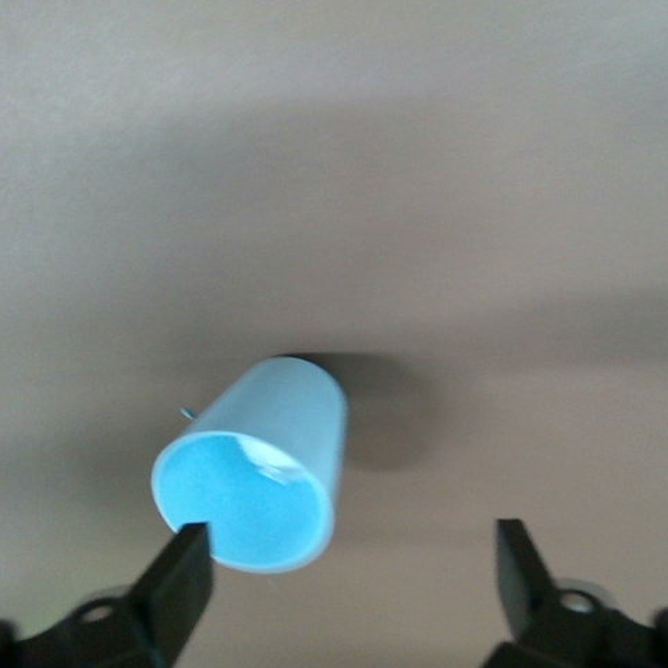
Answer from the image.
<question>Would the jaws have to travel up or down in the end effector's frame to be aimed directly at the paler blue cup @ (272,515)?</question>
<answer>Go down.</answer>
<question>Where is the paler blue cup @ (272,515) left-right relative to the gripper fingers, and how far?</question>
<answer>Looks like 4.2 cm left.</answer>
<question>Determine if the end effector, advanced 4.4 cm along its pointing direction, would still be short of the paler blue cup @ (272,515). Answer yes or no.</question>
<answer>yes</answer>
